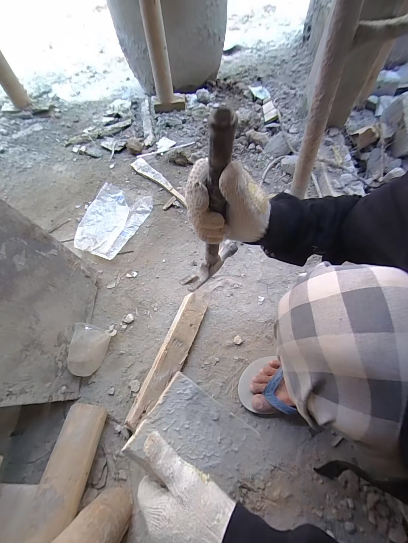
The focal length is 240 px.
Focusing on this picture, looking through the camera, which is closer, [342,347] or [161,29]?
[342,347]

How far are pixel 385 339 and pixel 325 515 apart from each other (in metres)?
0.464

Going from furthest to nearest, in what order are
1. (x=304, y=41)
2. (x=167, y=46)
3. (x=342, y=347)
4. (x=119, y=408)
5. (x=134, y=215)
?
(x=304, y=41) > (x=167, y=46) > (x=134, y=215) > (x=119, y=408) > (x=342, y=347)

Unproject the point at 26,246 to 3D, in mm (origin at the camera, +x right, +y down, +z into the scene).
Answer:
(-314, -44, 420)

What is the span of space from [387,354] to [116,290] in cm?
59.3

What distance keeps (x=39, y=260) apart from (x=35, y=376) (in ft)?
0.684

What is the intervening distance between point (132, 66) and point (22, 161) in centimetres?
69.3

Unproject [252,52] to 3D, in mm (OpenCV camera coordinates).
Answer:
(261, -1187, 1284)

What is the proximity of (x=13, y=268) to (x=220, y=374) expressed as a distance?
43.9 centimetres

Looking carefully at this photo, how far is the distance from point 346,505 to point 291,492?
94mm

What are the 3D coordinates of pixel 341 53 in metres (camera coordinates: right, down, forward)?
(0.237, -0.377, 0.411)

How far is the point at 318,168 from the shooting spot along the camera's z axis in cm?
73.5

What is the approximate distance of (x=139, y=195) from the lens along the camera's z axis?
793 mm

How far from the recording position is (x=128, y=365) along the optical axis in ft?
1.760

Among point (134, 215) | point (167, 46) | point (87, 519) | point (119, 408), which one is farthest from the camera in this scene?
point (167, 46)

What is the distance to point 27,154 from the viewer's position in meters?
0.914

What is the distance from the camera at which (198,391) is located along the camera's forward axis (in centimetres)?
28.7

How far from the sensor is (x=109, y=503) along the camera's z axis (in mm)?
376

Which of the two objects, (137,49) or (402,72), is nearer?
(402,72)

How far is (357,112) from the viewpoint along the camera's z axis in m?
0.910

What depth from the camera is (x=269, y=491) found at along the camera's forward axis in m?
0.427

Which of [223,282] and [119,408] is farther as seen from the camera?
[223,282]

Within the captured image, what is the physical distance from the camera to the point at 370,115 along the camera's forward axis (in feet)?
2.947
